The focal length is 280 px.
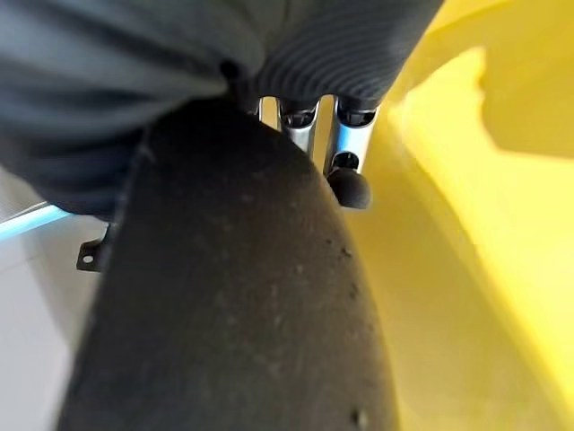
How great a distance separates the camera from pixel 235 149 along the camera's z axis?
0.062 meters

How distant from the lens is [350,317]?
0.055 metres

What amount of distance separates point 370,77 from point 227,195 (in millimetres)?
52

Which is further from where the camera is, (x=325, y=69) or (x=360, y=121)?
(x=360, y=121)

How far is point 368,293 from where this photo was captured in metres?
0.065

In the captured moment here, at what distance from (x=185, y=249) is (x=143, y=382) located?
1.8 centimetres

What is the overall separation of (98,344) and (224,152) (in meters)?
0.041

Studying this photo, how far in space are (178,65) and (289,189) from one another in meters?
0.031

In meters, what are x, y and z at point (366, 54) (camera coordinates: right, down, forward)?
(0.021, -0.040, 0.066)

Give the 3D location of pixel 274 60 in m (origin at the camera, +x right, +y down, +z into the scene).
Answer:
(0.000, -0.038, 0.064)

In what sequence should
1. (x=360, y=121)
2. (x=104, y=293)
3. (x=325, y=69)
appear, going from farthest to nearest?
1. (x=360, y=121)
2. (x=325, y=69)
3. (x=104, y=293)

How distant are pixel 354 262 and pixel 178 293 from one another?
41 mm

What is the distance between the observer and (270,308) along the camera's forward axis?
0.152 feet

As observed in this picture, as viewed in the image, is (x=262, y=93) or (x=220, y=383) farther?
(x=262, y=93)

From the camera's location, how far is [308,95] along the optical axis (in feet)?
0.259

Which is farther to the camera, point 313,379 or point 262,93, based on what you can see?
point 262,93

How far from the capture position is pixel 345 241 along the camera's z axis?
6.7cm

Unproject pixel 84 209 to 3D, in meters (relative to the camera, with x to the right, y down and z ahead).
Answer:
(-0.041, -0.004, 0.062)

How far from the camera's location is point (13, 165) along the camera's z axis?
0.174 ft

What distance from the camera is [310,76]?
7.2 cm

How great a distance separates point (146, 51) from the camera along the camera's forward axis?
4.2 cm

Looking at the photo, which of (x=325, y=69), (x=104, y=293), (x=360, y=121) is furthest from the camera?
(x=360, y=121)
